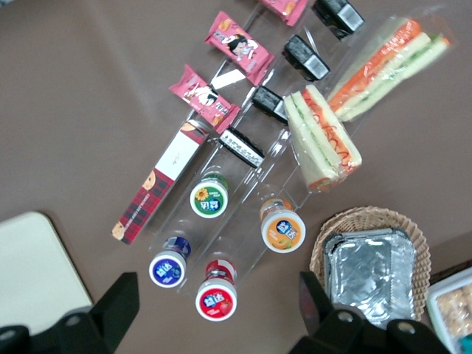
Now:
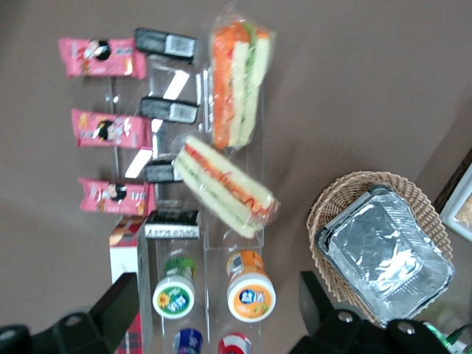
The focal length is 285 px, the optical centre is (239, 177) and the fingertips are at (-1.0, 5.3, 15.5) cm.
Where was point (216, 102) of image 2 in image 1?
[361, 70]
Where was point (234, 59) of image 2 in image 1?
[409, 45]
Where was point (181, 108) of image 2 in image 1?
[318, 62]
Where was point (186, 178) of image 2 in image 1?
[291, 112]
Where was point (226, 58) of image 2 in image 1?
[402, 41]
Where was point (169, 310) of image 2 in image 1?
[200, 206]
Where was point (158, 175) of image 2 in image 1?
[264, 99]
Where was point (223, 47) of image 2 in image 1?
[410, 31]
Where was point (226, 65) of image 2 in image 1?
[397, 47]
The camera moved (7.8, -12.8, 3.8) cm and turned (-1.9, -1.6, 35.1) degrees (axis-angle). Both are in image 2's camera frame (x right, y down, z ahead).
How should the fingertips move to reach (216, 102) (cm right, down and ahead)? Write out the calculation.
Match in image 1: (361, 70)
Lens distortion: small
Without the rotation = (361, 70) rotated by (1.9, 1.6, -35.1) degrees = (283, 4)
Shift in y = 4 - 102 = -98 px
Pixels from centre = 4 - 177 = -173 px
Depth = (focal length * move down - pixels from centre * move ahead) / shift = (285 * (-12.8) - (-173) * 3.8) / (-98) = (-3648 - (-657.4)) / (-98) = -2990.6 / (-98) = 30.5 cm
Right of the camera = (x - centre x) * depth / focal length = (216 - 239) * 30.5 / 285 = -2.5 cm
Down from the camera = (y - centre y) * depth / focal length = (102 - 177) * 30.5 / 285 = -8.0 cm
From the fingertips = (right, down, depth) - fingertips = (-2.5, -8.0, 30.5) - (-1.0, 5.3, 15.5) = (-1.5, -13.3, 15.0) cm
Between the fingers? no
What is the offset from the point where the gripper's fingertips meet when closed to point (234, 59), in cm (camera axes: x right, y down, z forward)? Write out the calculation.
Match in image 1: (409, 45)
Lens distortion: small
Without the rotation = (409, 45) rotated by (1.9, 1.6, -35.1) degrees = (309, -47)
Shift in y = -47 - 59 = -106 px
Pixels from centre = -47 - 177 = -224 px
Depth = (focal length * move down - pixels from centre * move ahead) / shift = (285 * (-12.8) - (-224) * 3.8) / (-106) = (-3648 - (-851.2)) / (-106) = -2796.8 / (-106) = 26.4 cm
Right of the camera = (x - centre x) * depth / focal length = (234 - 239) * 26.4 / 285 = -0.5 cm
Down from the camera = (y - centre y) * depth / focal length = (59 - 177) * 26.4 / 285 = -10.9 cm
From the fingertips = (right, down, depth) - fingertips = (-0.5, -10.9, 26.4) - (-1.0, 5.3, 15.5) = (0.5, -16.2, 10.9) cm
Between the fingers? no
